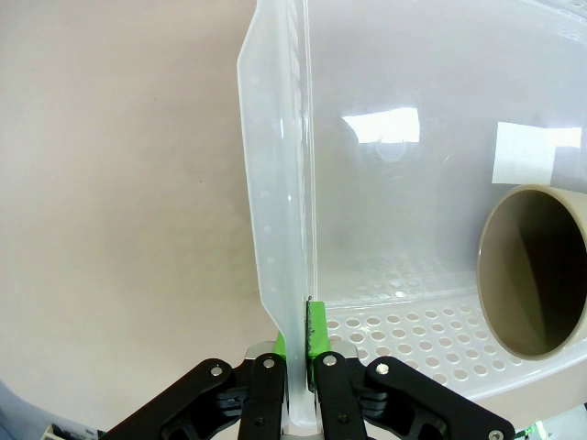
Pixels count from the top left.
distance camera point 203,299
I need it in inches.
8.3 inches

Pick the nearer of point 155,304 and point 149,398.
Point 155,304

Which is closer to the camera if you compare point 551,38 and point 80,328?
Point 551,38

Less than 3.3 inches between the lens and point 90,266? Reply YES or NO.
NO

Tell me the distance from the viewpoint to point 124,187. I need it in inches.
7.2 inches

